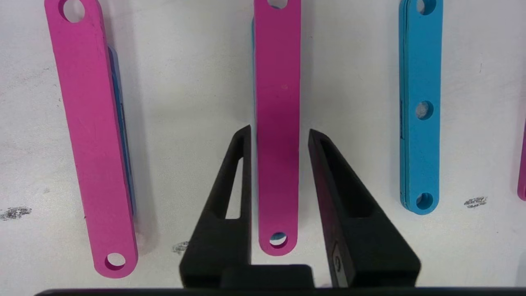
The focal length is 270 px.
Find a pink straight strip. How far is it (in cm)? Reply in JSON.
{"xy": [77, 37], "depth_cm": 10.6}
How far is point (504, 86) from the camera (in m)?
0.147
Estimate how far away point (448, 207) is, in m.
0.159
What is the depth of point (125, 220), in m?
0.125
